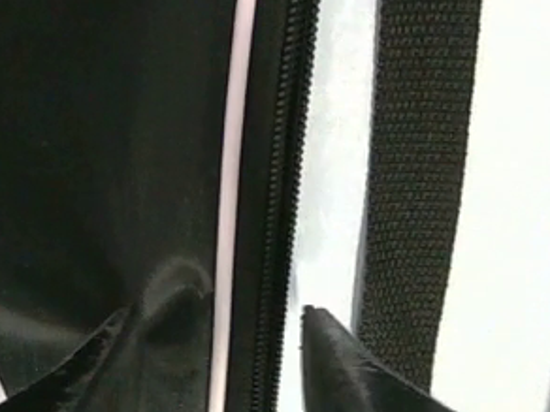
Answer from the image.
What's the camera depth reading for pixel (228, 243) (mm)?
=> 136 millimeters
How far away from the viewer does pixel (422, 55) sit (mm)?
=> 138 millimeters
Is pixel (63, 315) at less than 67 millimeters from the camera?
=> no
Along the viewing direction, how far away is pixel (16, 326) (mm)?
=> 131 millimeters
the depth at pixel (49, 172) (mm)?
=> 122 millimeters
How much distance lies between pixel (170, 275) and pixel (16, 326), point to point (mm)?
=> 30 millimeters
